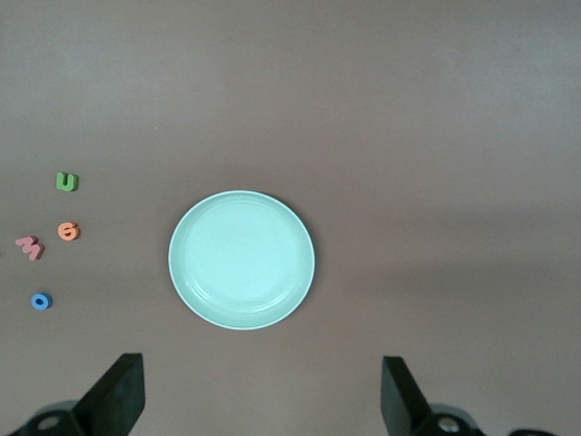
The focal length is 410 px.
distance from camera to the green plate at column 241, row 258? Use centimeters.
57.1 cm
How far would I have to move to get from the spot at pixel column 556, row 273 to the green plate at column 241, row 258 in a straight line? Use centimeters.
44.6 cm
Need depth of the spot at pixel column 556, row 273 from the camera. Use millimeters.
566 mm
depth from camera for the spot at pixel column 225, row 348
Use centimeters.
60.6 cm
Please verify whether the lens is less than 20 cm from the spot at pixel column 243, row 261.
No
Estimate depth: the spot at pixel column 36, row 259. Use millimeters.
583 mm
